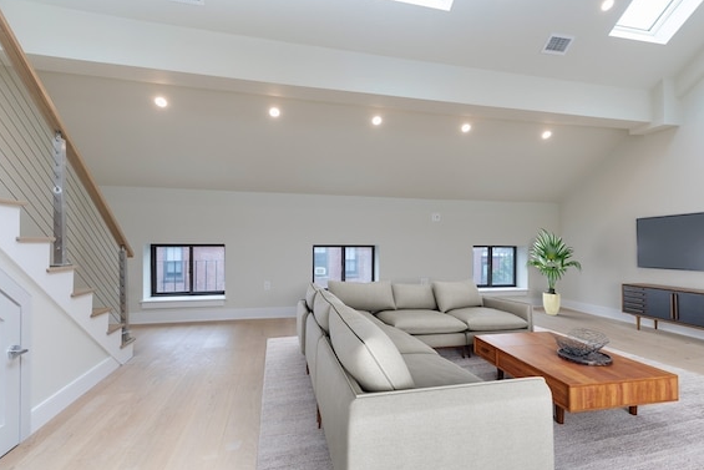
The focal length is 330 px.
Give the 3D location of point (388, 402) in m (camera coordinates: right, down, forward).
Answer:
(0.14, 0.62, 1.19)

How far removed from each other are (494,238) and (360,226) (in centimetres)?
261

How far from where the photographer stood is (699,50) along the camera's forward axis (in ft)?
12.7

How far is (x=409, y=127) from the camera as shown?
4.35 meters

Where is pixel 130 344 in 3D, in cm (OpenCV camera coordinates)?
(-229, 114, 346)

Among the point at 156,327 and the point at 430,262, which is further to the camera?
the point at 430,262

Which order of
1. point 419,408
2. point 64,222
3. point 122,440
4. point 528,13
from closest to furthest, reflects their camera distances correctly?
point 419,408
point 122,440
point 64,222
point 528,13

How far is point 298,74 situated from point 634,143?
5.16m

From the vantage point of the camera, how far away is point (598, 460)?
1664mm

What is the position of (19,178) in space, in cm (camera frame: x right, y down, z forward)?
(-340, -57, 350)

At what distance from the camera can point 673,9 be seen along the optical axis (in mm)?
3557

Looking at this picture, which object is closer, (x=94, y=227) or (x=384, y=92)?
(x=384, y=92)

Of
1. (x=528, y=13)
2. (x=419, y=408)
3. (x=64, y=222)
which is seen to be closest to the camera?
(x=419, y=408)

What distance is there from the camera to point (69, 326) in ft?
8.27

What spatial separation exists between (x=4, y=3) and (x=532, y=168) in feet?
21.0

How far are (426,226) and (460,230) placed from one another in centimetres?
67

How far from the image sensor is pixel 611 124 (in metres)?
4.29

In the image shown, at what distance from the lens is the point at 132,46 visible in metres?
3.02

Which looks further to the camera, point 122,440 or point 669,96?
point 669,96

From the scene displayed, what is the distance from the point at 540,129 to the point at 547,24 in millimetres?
1586

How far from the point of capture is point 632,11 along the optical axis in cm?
358

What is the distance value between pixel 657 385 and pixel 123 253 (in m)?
4.63

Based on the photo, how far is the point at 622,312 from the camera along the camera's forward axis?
488cm
